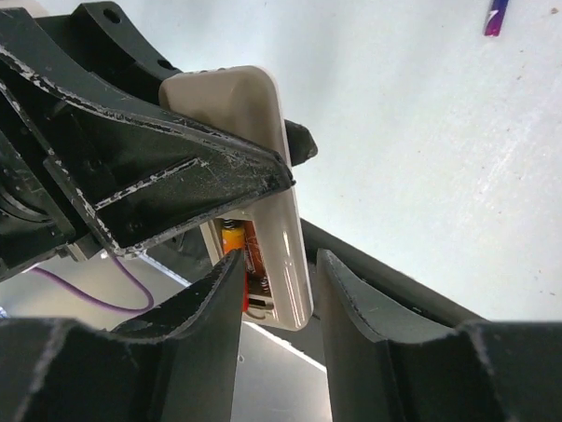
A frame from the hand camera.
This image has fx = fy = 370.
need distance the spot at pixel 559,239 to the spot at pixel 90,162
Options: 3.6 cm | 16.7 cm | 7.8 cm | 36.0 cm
36.0 cm
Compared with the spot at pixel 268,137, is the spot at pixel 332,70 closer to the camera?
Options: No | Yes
No
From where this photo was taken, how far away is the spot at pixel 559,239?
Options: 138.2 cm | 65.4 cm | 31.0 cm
31.0 cm
